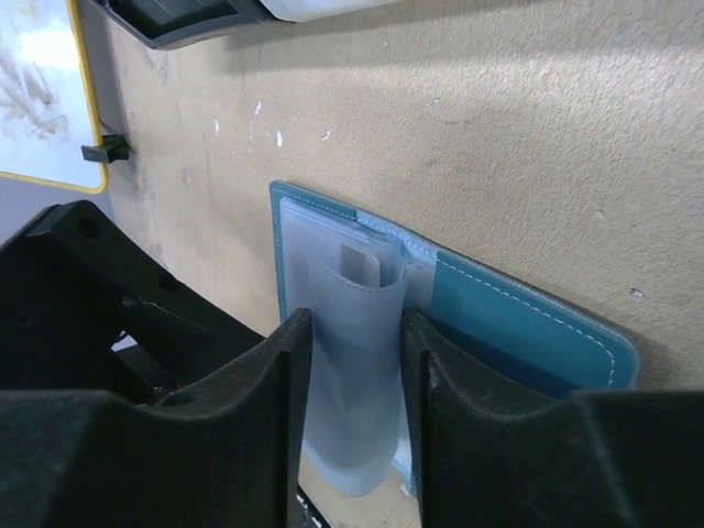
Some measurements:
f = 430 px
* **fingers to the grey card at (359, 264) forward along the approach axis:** 0.6 inches
